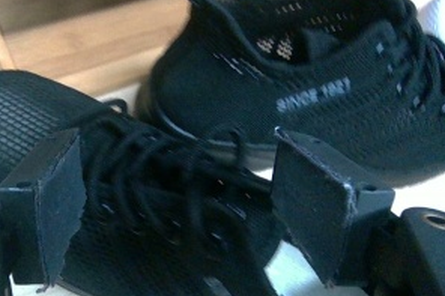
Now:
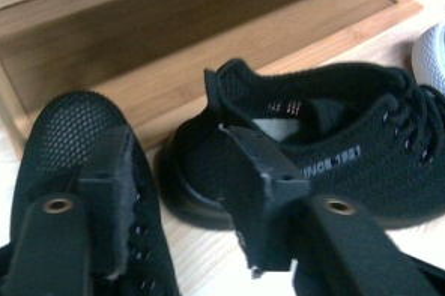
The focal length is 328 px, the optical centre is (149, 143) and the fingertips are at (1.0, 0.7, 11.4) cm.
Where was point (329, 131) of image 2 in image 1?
[318, 56]
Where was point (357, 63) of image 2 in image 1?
out of view
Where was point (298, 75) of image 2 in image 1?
out of view
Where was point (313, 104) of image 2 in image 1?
[305, 33]
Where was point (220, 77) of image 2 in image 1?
out of view
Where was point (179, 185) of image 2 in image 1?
[160, 120]
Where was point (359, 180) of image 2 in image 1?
[345, 120]
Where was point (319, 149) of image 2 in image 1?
[305, 75]
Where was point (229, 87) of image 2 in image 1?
out of view
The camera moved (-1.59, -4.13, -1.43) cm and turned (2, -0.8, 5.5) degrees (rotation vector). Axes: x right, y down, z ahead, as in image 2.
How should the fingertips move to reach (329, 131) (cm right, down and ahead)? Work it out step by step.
Match in image 1: (318, 56)
Lens distortion: small
With the camera's turn undone = (318, 56) rotated by (-2, 0.8, -5.5) degrees = (314, 52)
Shift in y = 52 - 131 = -79 px
Pixels from centre = 52 - 143 = -91 px
Depth = (focal length · move down - pixels from centre · move ahead) / shift = (328 · (-4.13) - (-91) · (-1.43)) / (-79) = (-1354.64 - 130.13) / (-79) = -1484.77 / (-79) = 18.8 cm
Right of the camera = (x - centre x) · depth / focal length = (329 - 149) · 18.8 / 328 = 10.3 cm
Down from the camera = (y - centre y) · depth / focal length = (131 - 143) · 18.8 / 328 = -0.7 cm
From the fingertips = (right, down, depth) - fingertips = (10.3, -0.7, 18.8) - (1.0, 0.7, 11.4) = (9.3, -1.4, 7.4) cm
Between the fingers? no
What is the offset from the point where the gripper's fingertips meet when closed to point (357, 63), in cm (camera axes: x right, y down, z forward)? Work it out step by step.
Match in image 1: out of view, so can't triangulate
Estimated depth ≈ 18.7 cm
Right of the camera = (x - centre x) · depth / focal length = (357 - 149) · 18.7 / 328 = 11.9 cm
Down from the camera = (y - centre y) · depth / focal length = (63 - 143) · 18.7 / 328 = -4.6 cm
From the fingertips = (right, down, depth) - fingertips = (11.9, -4.6, 18.7) - (1.0, 0.7, 11.4) = (10.9, -5.3, 7.3) cm
Between the fingers? no
